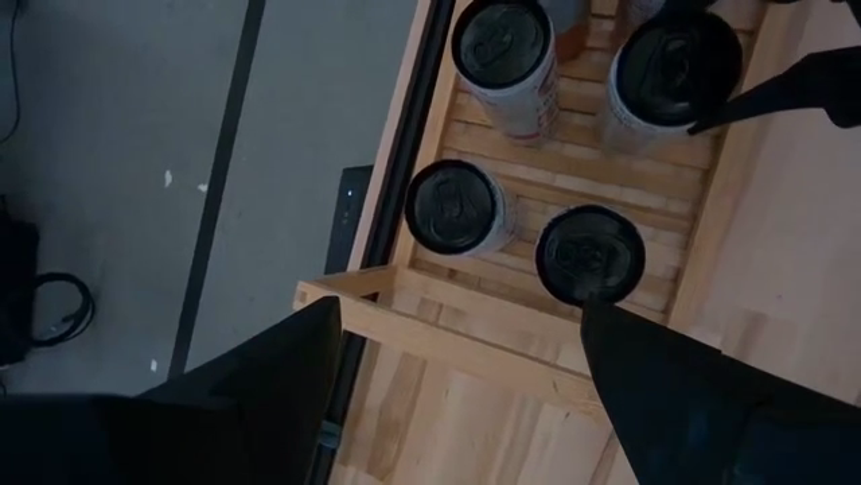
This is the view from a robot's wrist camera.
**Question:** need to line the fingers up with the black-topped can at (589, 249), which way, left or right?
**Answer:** Right.

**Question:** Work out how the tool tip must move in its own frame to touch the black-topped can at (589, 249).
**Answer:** 7.1 cm to the right, then 2.3 cm down, then 11.5 cm forward.

